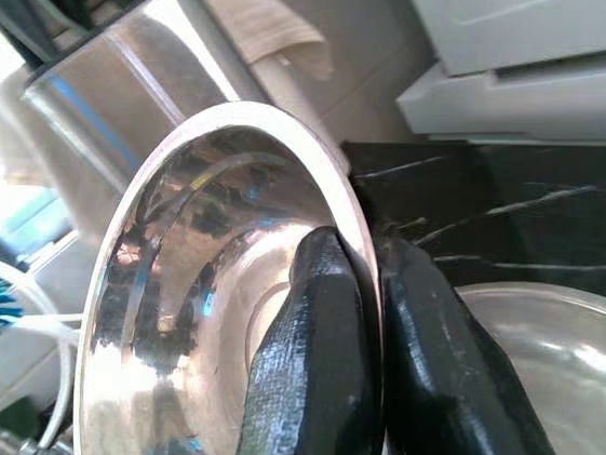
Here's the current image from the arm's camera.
Prompt: Depth estimate for the point at (122, 65), please.
Response: 9.3 in

Prompt: Please estimate how far the point at (380, 270) lies from the point at (45, 219).
Response: 20.8 in

Prompt: In this picture, how far from the camera is the point at (380, 270)?
Response: 3.1 in

Prompt: does the camera sit more than 5 in from the point at (70, 67)
Return a boolean.
Response: true

Prompt: depth from camera for the point at (598, 10)
Response: 11.5 in

Prompt: For this image, is the camera closer to the point at (575, 334) or not, when compared with the point at (45, 219)? Return a boolean.
Response: true

